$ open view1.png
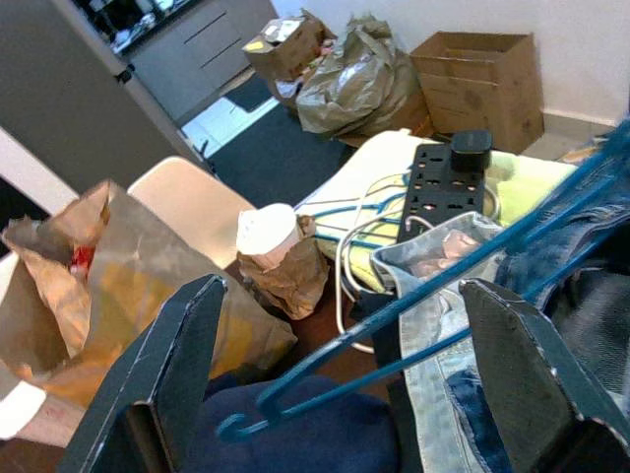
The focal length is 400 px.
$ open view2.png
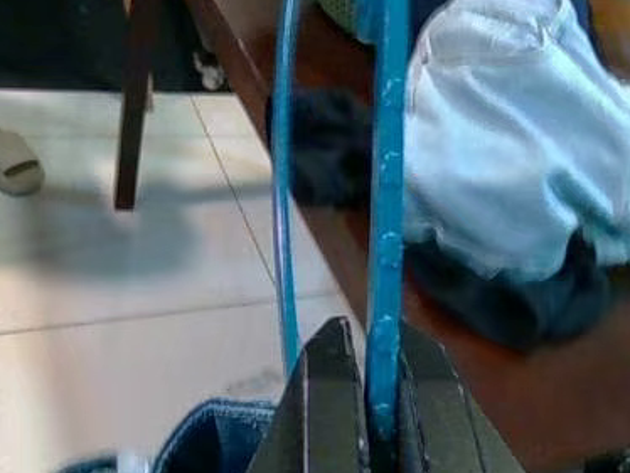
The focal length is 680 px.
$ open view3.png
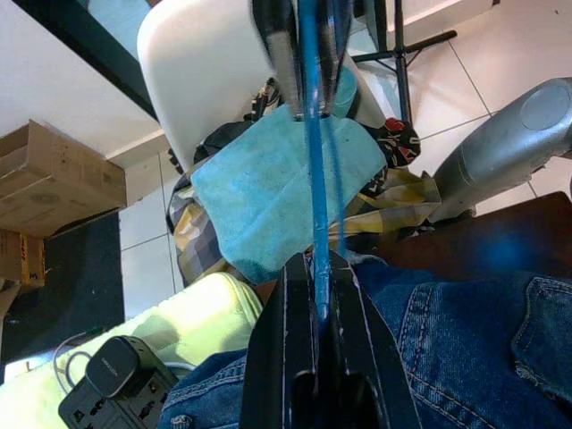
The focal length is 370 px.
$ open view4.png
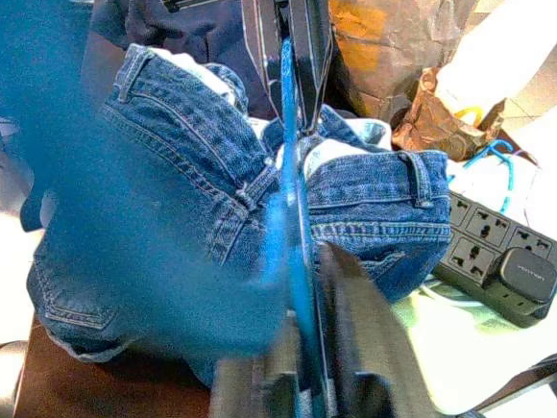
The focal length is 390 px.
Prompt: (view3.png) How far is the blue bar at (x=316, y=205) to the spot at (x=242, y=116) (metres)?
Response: Roughly 0.55 metres.

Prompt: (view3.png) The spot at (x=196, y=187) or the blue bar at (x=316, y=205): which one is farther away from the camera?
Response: Looks like the spot at (x=196, y=187).

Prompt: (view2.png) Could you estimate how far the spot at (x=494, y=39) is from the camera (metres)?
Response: 0.42 metres.

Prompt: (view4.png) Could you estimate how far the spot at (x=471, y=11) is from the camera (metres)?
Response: 0.50 metres from the camera.

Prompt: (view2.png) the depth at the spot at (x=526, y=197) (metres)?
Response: 0.39 metres or so.

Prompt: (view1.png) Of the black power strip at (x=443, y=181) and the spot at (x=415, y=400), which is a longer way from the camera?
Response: Looks like the black power strip at (x=443, y=181).

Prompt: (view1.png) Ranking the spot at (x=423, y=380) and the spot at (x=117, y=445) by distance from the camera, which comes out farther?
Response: It's the spot at (x=423, y=380).

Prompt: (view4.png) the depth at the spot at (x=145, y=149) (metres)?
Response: About 0.28 metres.

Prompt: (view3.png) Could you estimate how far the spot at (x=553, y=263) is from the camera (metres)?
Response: I'd estimate 0.32 metres.

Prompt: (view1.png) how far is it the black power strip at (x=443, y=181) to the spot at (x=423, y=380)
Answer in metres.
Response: I get 0.26 metres.

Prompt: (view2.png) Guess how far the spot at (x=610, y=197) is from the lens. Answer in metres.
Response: 0.42 metres, roughly.

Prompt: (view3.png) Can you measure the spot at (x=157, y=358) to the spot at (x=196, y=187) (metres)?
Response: About 0.25 metres apart.

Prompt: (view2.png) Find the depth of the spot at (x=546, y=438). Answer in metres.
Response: 0.37 metres.

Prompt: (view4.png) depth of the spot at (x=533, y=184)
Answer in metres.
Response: Maybe 0.47 metres.

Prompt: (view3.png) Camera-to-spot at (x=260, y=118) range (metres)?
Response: The depth is 0.55 metres.

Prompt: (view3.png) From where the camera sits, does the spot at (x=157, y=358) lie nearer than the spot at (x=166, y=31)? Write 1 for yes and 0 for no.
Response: 1

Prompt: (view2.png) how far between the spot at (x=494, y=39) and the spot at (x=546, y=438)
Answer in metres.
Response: Roughly 0.23 metres.

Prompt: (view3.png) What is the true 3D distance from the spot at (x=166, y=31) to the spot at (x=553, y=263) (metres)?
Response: Approximately 0.53 metres.

